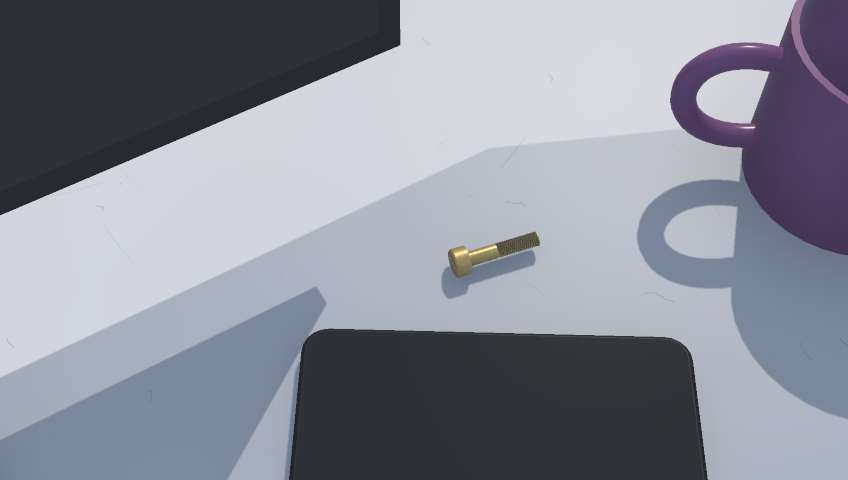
Depth to the mug located at x=787, y=121, please. I need it in metres.
~0.425 metres
Find the depth of the bolt located at x=488, y=253. I need it in metres.
~0.439 metres
Q: distance between the bolt located at x=488, y=253 and the spot at pixel x=305, y=381? I need it in metres.
~0.086 metres
The spot at pixel x=128, y=22: less than 0.2 metres from camera? True or false?
false
